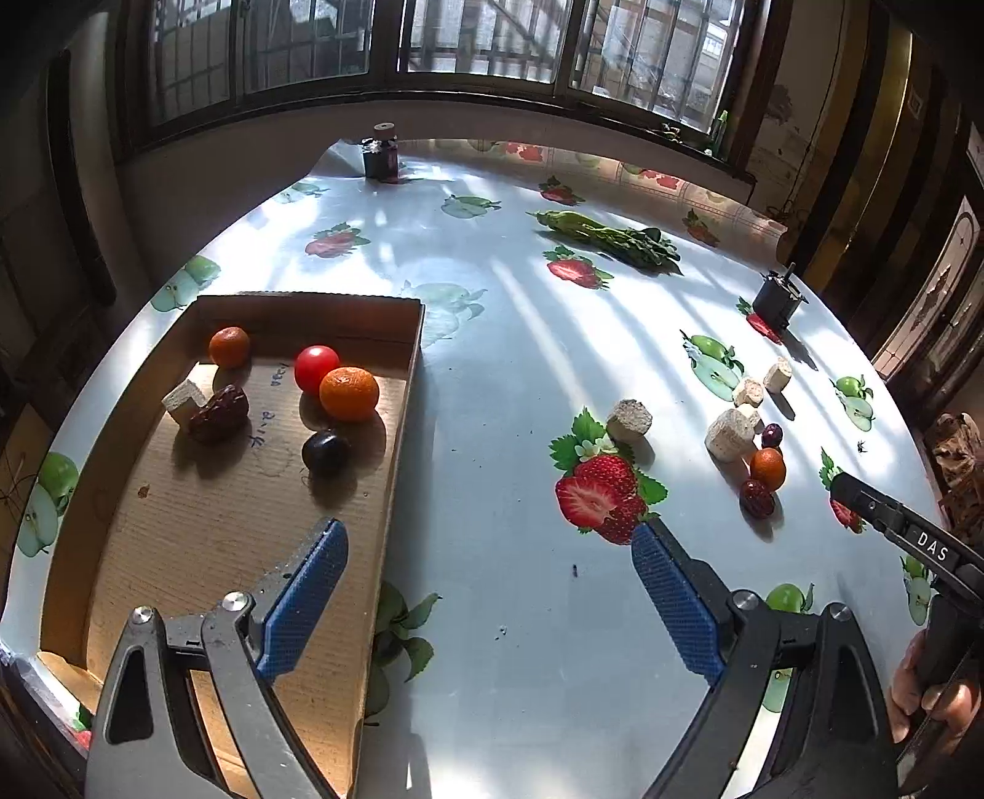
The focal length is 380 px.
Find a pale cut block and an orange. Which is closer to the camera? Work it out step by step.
Pale cut block: pixel (729, 436), depth ≈ 22.3 cm
Orange: pixel (350, 389), depth ≈ 20.1 cm
Compare the depths: 20.1 < 22.3
Closer: orange
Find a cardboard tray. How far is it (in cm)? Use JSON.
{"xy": [210, 511], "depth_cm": 16.5}
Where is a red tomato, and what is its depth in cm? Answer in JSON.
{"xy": [319, 359], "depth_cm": 21.2}
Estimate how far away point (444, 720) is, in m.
0.128
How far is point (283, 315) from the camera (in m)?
0.244
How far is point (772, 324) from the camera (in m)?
0.383
